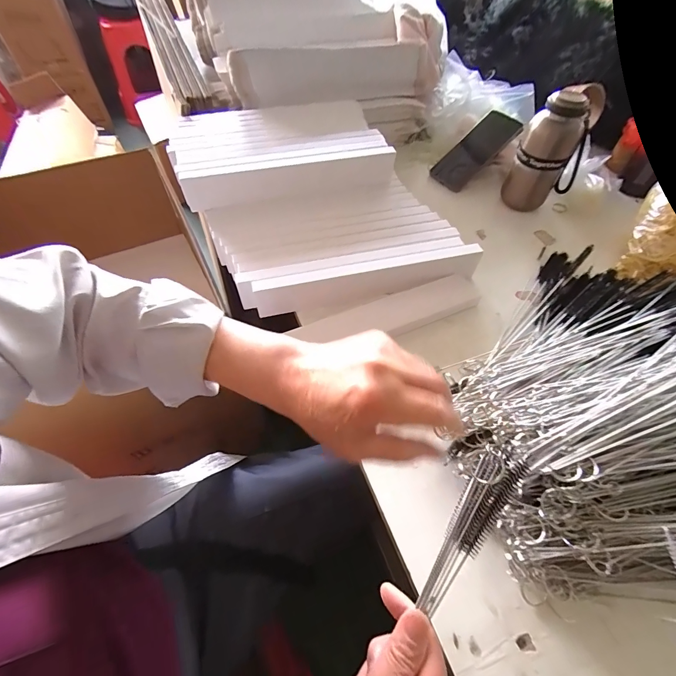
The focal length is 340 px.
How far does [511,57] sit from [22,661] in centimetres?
108.9

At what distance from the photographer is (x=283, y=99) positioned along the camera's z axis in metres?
0.59

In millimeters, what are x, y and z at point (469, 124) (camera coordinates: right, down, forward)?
(253, -412, 664)

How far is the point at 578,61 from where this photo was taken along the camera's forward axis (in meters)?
0.67

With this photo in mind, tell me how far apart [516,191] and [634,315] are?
0.953 feet

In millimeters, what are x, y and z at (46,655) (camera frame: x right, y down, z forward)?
(-163, 177, 192)

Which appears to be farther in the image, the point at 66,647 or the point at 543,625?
the point at 543,625

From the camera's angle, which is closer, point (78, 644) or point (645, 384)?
point (78, 644)

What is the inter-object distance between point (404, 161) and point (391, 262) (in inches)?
12.67

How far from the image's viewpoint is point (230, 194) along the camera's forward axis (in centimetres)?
50.1

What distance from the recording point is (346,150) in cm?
50.8

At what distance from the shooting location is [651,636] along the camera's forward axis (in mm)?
272

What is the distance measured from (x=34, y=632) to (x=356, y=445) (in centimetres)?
20.7

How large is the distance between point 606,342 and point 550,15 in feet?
2.35

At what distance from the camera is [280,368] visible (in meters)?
0.26

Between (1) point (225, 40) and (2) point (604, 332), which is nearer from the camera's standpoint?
(2) point (604, 332)

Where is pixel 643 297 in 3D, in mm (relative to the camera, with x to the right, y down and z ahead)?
(351, -47, 397)

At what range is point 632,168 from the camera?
601mm

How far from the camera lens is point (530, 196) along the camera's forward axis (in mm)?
566

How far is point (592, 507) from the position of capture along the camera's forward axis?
0.28 meters

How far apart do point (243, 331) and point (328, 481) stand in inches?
11.41

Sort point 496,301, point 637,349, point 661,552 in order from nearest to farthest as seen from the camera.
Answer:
1. point 661,552
2. point 637,349
3. point 496,301

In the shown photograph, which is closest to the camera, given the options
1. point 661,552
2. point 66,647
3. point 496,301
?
point 66,647
